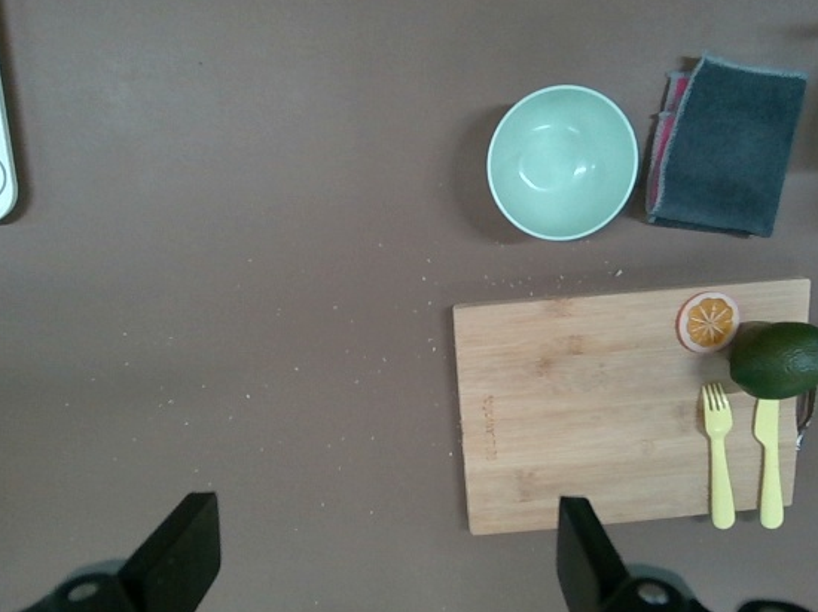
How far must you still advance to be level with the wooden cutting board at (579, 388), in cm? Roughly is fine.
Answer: 37 centimeters
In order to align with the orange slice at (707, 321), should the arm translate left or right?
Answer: Right
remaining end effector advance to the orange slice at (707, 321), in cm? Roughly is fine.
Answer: 36 centimeters
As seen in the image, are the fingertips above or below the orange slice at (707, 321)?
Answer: Below
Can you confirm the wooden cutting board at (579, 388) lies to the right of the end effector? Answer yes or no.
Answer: Yes
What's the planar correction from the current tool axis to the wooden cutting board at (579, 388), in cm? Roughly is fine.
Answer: 15 centimeters to the right; 7 centimeters down
